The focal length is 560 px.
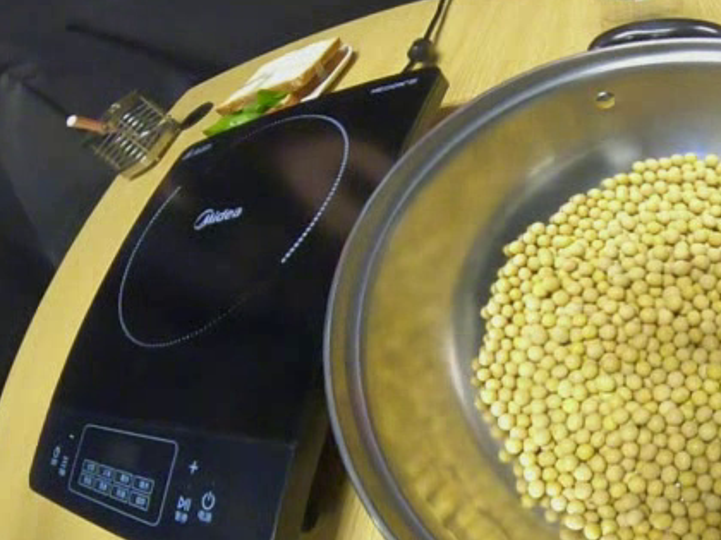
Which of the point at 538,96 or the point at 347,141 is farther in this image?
the point at 347,141

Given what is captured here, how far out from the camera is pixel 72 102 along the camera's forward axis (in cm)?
82.1

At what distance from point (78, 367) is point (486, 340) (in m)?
0.283

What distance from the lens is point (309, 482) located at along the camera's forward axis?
20.4 cm

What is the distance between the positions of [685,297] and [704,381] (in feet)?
0.134

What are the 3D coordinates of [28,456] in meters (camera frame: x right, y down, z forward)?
(-0.330, 0.167, 0.433)

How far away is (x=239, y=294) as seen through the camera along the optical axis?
0.935 feet

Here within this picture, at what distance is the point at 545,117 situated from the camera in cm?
23.1

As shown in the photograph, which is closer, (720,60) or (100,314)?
(720,60)

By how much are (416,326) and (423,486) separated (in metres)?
0.076

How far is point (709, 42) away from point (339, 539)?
0.303 meters

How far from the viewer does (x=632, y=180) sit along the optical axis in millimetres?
231

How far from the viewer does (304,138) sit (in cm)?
36.1

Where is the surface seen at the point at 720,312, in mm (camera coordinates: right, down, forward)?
(133, 11, 175)

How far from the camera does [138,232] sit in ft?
1.372

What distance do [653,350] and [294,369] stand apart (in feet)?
0.479

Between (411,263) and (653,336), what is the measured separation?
0.334 ft

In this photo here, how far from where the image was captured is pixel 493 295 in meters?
0.235

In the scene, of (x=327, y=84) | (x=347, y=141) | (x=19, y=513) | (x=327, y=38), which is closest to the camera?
(x=347, y=141)

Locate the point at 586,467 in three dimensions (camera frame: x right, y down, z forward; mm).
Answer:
(78, 76, 167)

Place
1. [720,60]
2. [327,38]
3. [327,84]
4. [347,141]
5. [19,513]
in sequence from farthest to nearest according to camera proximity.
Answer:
[327,38] → [327,84] → [19,513] → [347,141] → [720,60]

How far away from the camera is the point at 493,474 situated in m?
0.181
